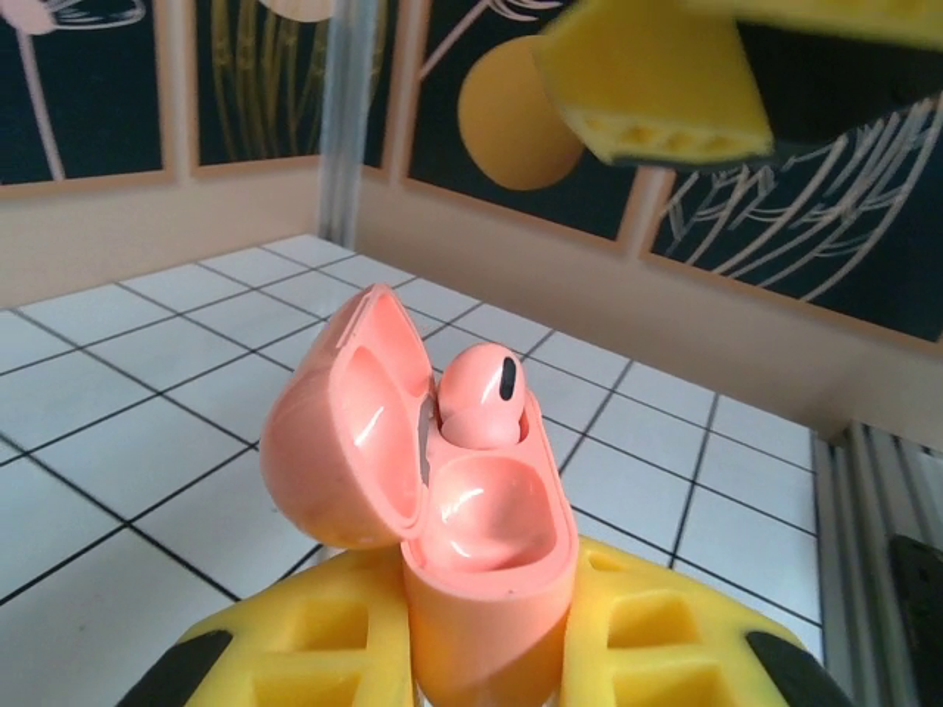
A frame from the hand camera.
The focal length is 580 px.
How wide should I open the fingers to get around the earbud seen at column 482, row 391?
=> About 15 millimeters.
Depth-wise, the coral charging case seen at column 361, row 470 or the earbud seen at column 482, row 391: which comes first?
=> The coral charging case.
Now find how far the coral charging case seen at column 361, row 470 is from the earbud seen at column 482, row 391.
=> About 32 millimeters.
